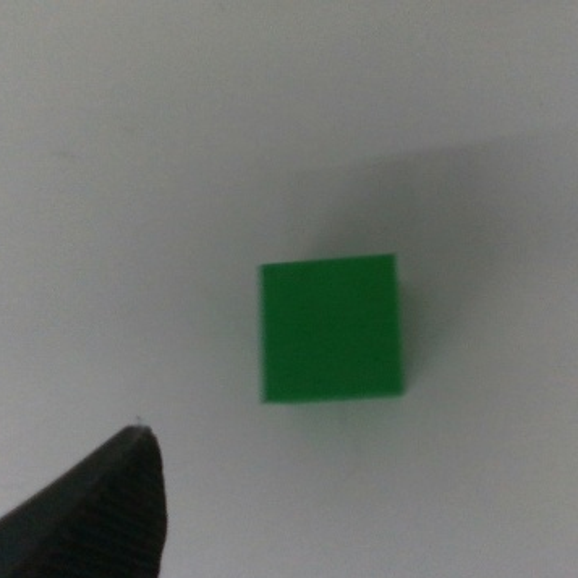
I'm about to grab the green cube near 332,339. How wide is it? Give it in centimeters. I'd put it at 4.9 centimeters.
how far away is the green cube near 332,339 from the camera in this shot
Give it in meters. Somewhere near 0.259 meters.
